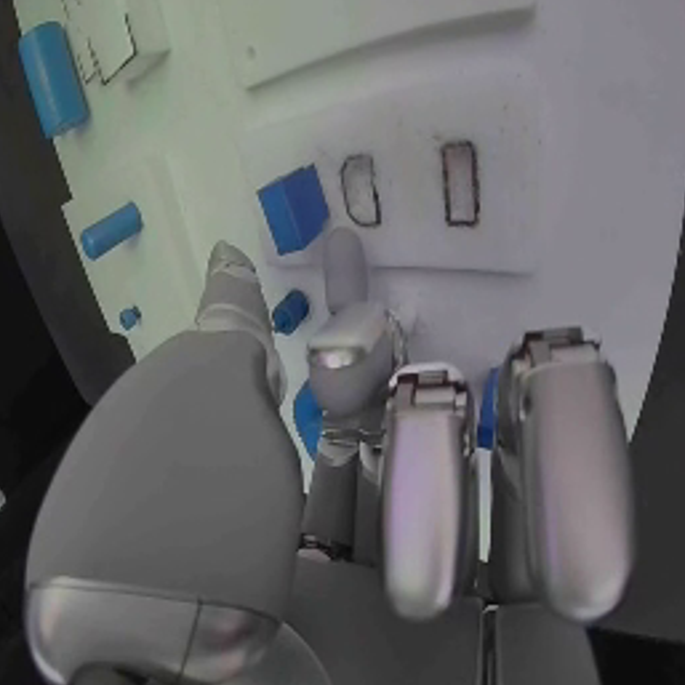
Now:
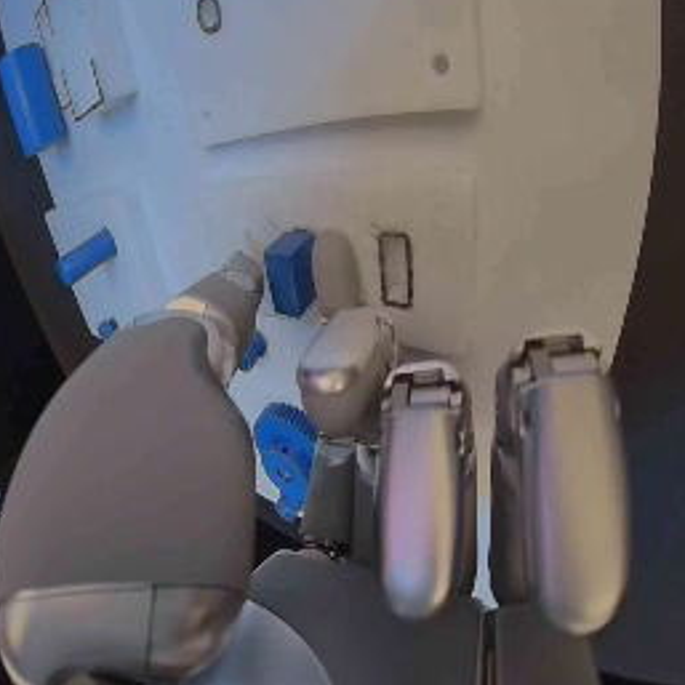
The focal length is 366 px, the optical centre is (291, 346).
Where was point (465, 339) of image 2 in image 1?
[532, 256]
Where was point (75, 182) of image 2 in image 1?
[97, 160]
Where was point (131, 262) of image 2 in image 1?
[159, 236]
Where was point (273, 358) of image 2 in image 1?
[314, 319]
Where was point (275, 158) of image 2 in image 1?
[325, 88]
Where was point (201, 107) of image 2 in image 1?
[245, 45]
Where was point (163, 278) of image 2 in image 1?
[192, 251]
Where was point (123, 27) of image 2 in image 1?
out of view
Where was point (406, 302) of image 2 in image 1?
[472, 218]
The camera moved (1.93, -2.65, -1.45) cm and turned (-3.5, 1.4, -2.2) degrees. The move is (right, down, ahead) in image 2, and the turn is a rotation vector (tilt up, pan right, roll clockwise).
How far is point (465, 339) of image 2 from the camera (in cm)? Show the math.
In image 1: (532, 256)
Lens distortion: too large to triangulate
Depth ≈ 12.1 cm
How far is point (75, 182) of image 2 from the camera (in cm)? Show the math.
In image 1: (97, 160)
Lens distortion: too large to triangulate
Depth ≈ 23.6 cm
